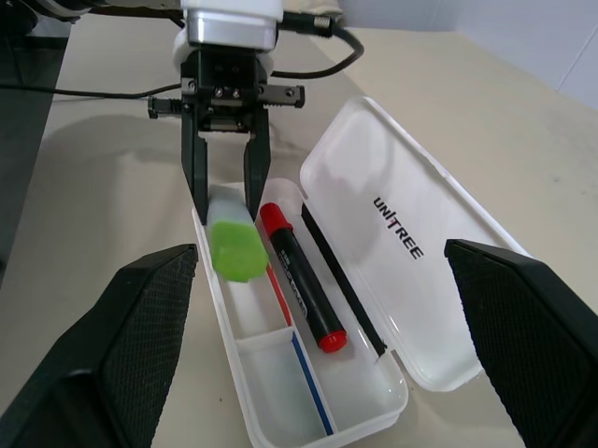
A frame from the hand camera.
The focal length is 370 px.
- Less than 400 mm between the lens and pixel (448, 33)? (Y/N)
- N.
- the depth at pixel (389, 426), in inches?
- Approx. 7.8 in.
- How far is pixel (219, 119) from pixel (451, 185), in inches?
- Approx. 6.0 in.
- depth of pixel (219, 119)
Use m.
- Approx. 0.245 m.
